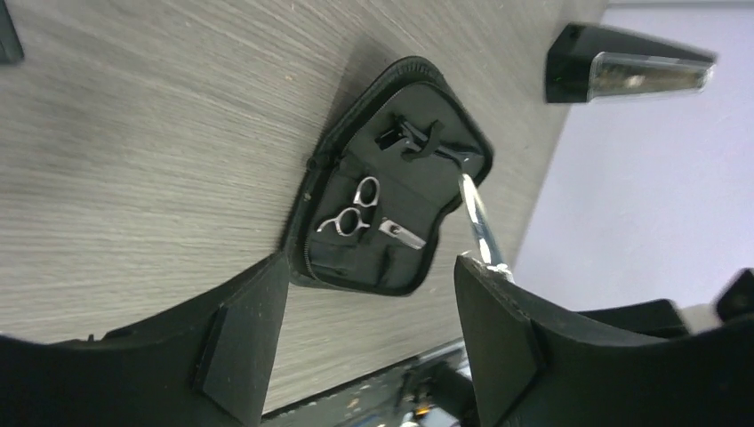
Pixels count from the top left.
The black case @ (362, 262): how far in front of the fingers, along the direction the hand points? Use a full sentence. Along the tool axis, the black case @ (362, 262) sits beyond the tool tip by 0.106 m.
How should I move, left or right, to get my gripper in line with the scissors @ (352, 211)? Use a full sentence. The scissors @ (352, 211) lies to the gripper's left.
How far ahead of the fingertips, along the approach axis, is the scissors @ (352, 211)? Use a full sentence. The forward distance from the fingertips along the gripper's pointing direction to the scissors @ (352, 211) is 0.119 m.
